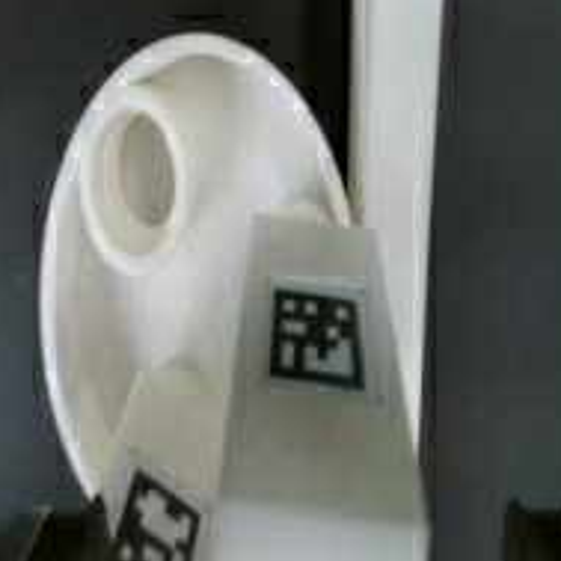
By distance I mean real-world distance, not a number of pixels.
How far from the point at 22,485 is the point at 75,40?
0.331 feet

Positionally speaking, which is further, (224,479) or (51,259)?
(51,259)

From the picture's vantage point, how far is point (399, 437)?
0.09 metres

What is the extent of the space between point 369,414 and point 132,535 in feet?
0.22

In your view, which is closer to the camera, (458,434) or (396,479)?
(396,479)

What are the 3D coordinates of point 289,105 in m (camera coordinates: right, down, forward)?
(0.003, -0.030, 0.144)

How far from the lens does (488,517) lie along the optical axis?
198 millimetres

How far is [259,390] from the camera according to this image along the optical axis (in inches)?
3.68

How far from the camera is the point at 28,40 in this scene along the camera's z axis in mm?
163

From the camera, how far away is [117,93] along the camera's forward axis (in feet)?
0.46

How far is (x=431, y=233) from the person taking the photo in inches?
7.06

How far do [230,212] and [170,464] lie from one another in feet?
0.18

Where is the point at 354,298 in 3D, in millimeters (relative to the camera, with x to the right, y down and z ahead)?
(18, 2, 113)

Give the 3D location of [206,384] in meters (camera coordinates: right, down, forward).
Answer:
(-0.027, 0.021, 0.171)

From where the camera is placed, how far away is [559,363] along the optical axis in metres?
0.19

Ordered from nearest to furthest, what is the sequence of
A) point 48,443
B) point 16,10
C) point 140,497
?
point 140,497
point 16,10
point 48,443

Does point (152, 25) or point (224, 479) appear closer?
point (224, 479)

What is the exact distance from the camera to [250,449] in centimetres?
8.5

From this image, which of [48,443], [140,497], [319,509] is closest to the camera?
[319,509]

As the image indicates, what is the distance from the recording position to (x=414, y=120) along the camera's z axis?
14.2cm

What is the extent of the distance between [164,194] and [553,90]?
143 millimetres

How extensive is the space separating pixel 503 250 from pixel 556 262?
2.2cm

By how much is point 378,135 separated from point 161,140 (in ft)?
0.24
